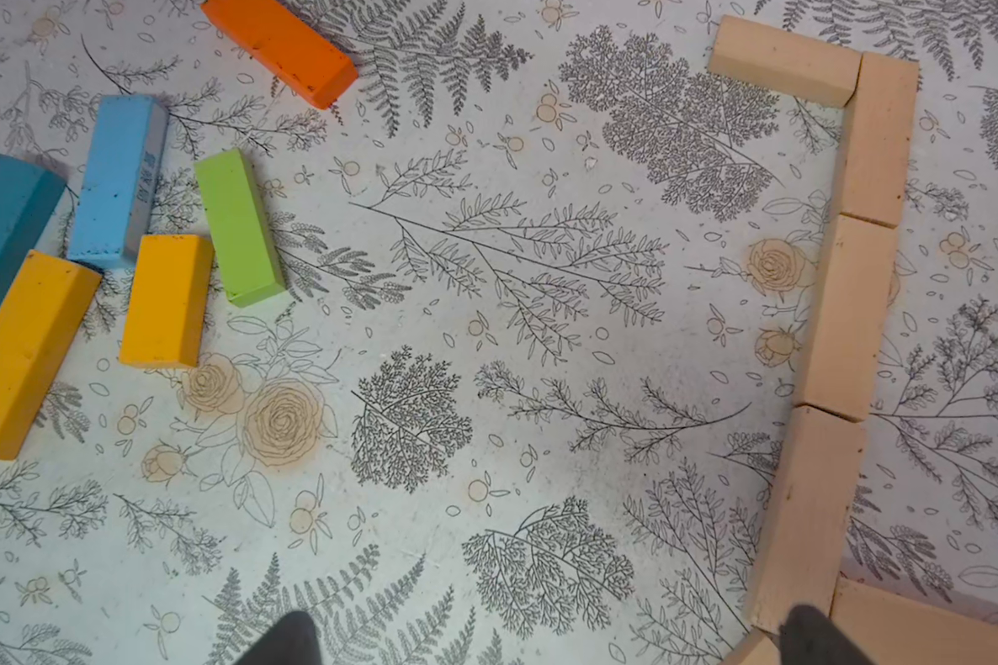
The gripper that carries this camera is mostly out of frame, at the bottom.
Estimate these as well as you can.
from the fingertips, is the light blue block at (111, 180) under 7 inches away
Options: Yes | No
No
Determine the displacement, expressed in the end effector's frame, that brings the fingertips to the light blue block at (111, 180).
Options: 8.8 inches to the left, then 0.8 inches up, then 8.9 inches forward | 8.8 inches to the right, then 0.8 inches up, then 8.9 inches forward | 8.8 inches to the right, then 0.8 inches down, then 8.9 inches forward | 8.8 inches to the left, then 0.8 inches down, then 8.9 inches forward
8.8 inches to the left, then 0.8 inches up, then 8.9 inches forward
